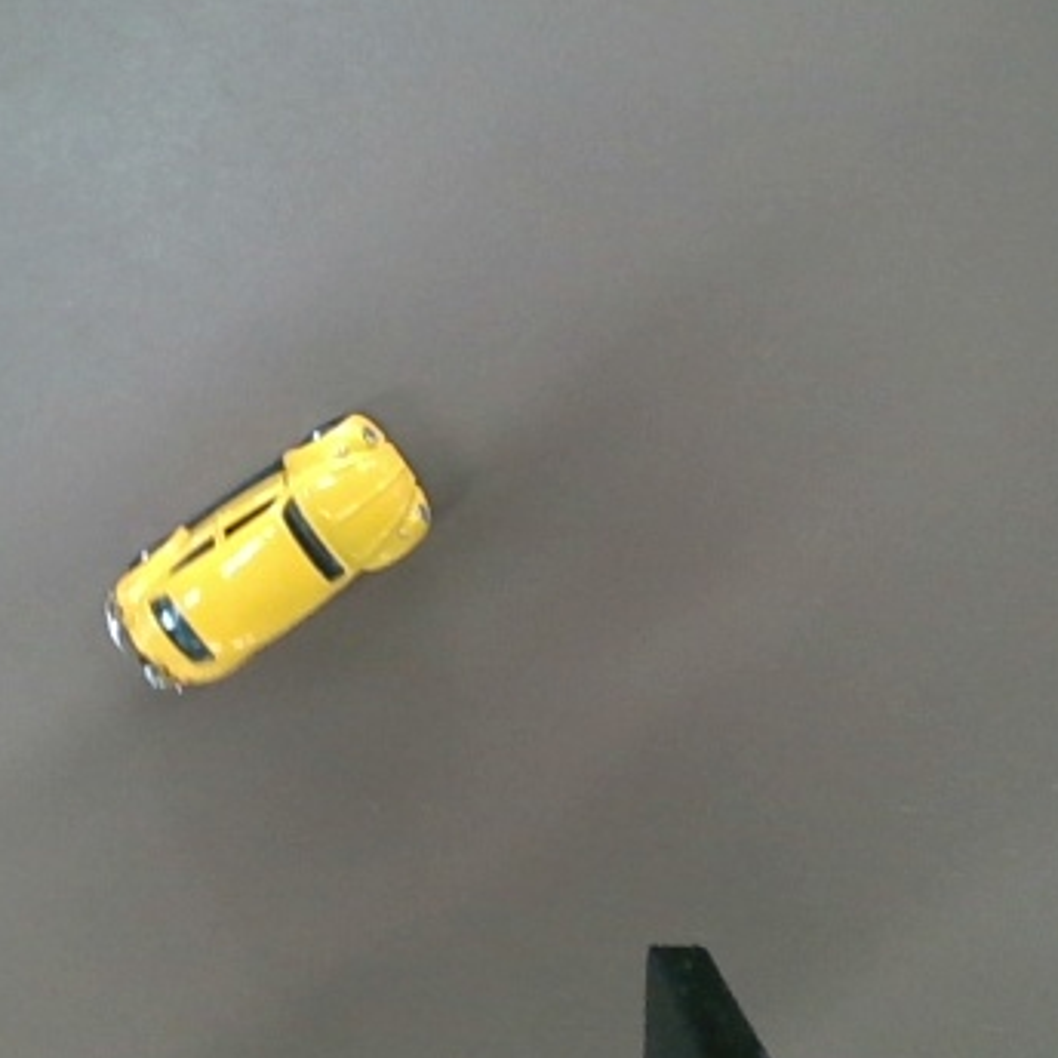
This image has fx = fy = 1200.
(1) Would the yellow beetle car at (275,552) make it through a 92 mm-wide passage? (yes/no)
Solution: Yes.
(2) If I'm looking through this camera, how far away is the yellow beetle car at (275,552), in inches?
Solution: Approx. 15 in.
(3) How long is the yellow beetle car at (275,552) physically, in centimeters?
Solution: Approx. 11 cm.
